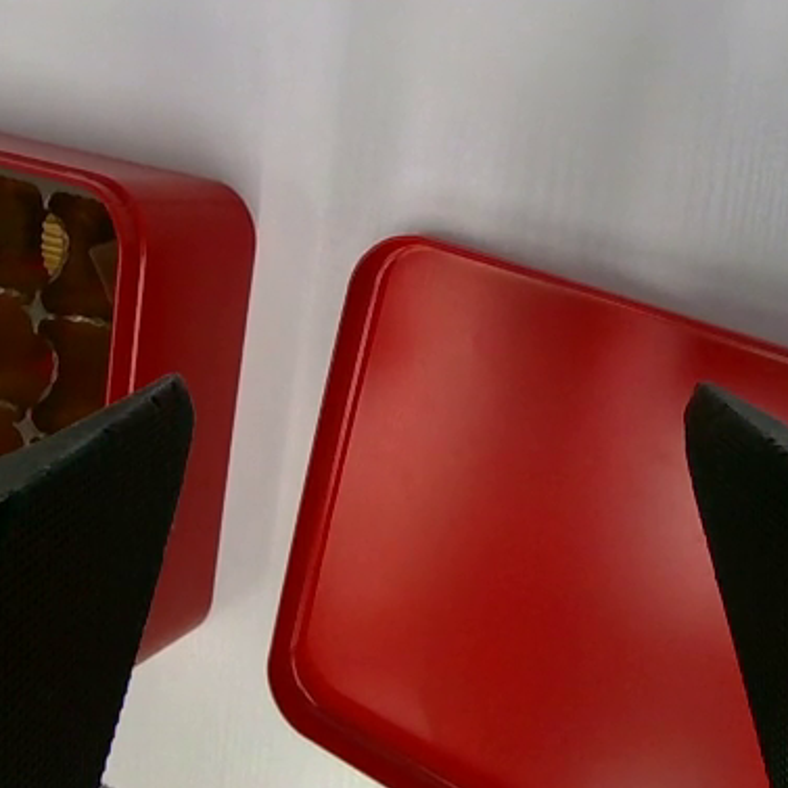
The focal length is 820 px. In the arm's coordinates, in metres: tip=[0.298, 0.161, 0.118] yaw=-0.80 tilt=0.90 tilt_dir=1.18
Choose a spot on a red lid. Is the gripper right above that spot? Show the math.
Red lid: at (500, 632)
Going straight down, the gripper lands at: (596, 343)
Error right in the picture ≈ -0.030 m
Error up in the picture ≈ -0.097 m
Picture right, in the arm's axes = (cos(yaw), sin(yaw)) = (cos(-0.80), sin(-0.80)) = (0.697, -0.717)
Picture up, in the arm's axes = (-sin(yaw), cos(yaw)) = (0.717, 0.697)
Move = error right × picture right + error up × picture up = -0.030 × (0.697, -0.717) + (-0.097) × (0.717, 0.697) = (-0.090, -0.046) m
Goal = tip + move = (0.298, 0.161) + (-0.090, -0.046) = (0.208, 0.115) m
Length of the move = √((-0.090)² + (-0.046)²) = 0.101 m
Lined up (within 0.02 m)? 0.101 ≥ 0.02, so no
